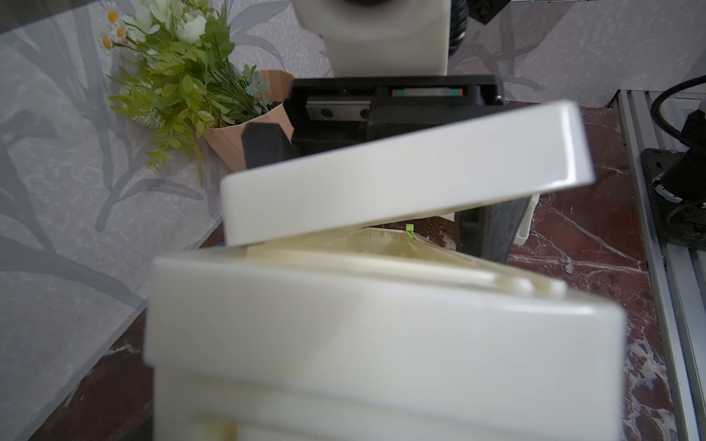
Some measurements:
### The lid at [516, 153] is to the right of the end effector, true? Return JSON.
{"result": true}

